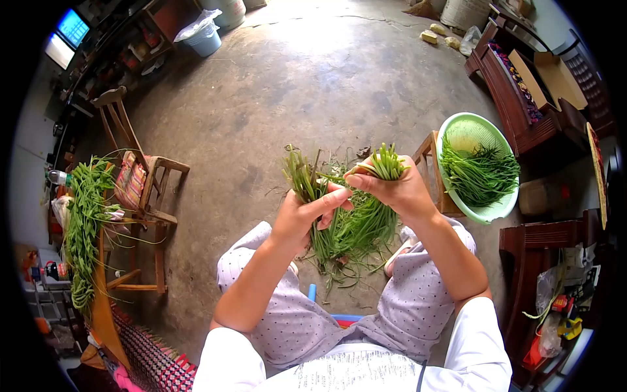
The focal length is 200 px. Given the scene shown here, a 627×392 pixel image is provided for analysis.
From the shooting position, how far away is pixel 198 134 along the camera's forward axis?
1.00 metres

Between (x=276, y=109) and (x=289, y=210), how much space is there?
0.84 metres

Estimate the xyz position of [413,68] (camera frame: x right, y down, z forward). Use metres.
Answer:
(0.575, -0.758, 0.911)

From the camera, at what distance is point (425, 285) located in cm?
35.0

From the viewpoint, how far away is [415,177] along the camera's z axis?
0.22 metres

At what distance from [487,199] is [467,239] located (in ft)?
0.92

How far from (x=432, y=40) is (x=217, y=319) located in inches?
69.62

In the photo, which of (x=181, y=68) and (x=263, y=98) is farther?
(x=181, y=68)

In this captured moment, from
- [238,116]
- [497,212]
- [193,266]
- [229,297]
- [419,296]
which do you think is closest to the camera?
[229,297]

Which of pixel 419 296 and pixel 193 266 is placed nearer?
pixel 419 296

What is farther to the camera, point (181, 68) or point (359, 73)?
point (181, 68)

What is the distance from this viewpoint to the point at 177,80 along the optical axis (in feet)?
3.67

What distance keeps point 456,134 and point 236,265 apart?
0.71m

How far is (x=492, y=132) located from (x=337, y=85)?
0.77 metres

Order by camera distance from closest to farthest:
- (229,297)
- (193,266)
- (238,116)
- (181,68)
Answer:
(229,297)
(193,266)
(238,116)
(181,68)

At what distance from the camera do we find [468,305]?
23.1 cm

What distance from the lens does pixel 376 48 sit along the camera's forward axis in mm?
964

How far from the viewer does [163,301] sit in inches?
32.76

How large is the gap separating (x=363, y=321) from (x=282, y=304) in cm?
22.8

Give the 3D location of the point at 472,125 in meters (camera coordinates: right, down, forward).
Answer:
(0.500, -0.226, 0.471)

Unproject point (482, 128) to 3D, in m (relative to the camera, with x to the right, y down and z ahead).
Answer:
(0.541, -0.220, 0.460)

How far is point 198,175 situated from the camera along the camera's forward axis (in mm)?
936

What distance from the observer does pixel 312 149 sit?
878 mm
